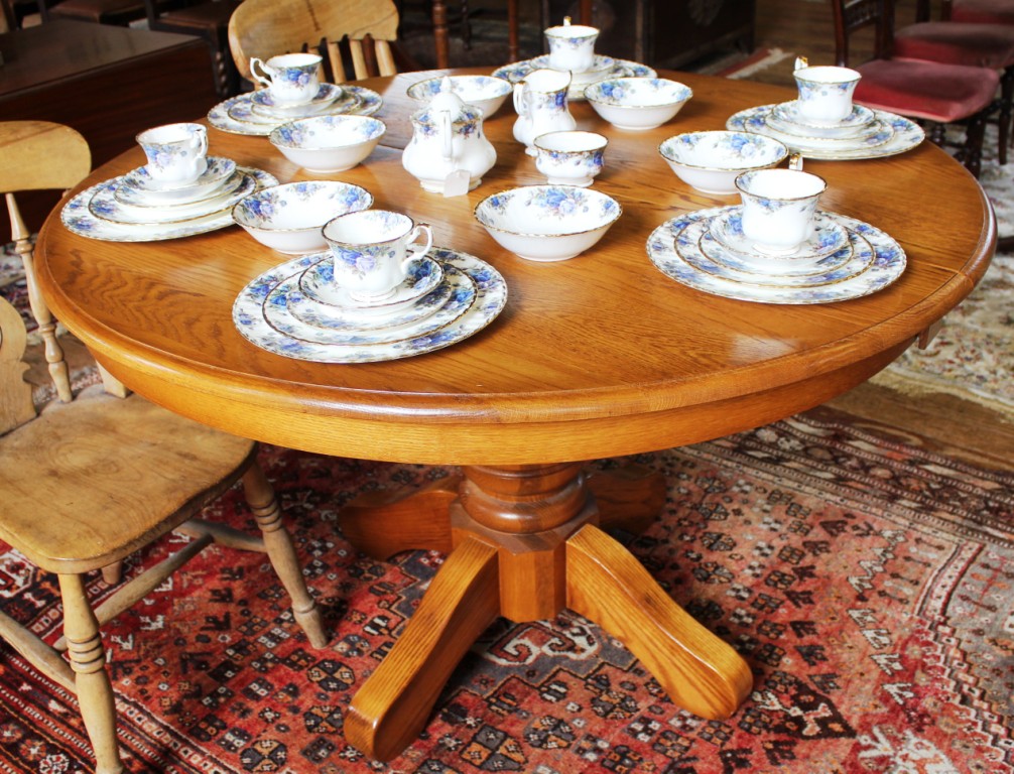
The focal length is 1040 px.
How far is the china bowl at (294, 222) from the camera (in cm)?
135.7
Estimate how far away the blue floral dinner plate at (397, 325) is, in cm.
112.2
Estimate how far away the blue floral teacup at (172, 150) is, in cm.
144.3
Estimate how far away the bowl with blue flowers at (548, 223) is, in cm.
130.6
